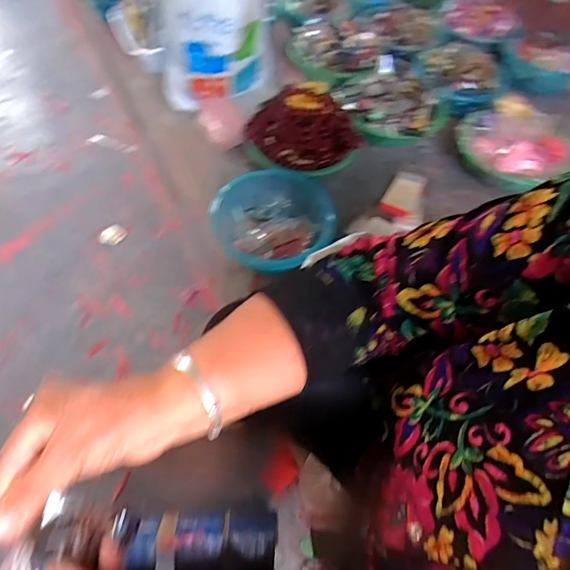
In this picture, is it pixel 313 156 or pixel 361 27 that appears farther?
pixel 361 27

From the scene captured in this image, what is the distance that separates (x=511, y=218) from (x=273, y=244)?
1.805 ft

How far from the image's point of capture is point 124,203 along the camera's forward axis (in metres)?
1.230

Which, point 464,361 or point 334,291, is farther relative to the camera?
point 334,291

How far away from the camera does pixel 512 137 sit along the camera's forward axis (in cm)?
86.8

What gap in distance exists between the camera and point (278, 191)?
835 mm

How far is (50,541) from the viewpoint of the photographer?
0.244 meters

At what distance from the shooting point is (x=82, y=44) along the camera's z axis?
4.552 ft

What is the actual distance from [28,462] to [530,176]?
0.941m

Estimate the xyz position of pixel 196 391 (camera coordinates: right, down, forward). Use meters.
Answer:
(-0.060, 0.073, 0.280)

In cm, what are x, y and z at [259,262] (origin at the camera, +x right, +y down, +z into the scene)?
(-4.4, -3.9, 71.4)

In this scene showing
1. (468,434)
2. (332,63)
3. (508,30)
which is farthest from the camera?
(508,30)

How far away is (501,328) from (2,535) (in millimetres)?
315

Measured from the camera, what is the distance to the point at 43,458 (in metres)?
0.242

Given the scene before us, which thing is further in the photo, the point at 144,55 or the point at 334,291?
the point at 144,55

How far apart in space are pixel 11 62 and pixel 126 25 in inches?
27.58

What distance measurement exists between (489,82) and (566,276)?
98.8 centimetres

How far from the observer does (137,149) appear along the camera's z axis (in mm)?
1182

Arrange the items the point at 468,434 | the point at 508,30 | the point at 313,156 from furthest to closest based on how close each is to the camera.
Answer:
1. the point at 508,30
2. the point at 313,156
3. the point at 468,434

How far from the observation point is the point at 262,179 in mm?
822

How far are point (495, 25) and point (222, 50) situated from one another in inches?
31.46

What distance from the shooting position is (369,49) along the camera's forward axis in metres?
1.053

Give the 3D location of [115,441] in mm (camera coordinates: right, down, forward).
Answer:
(-105, 97, 255)
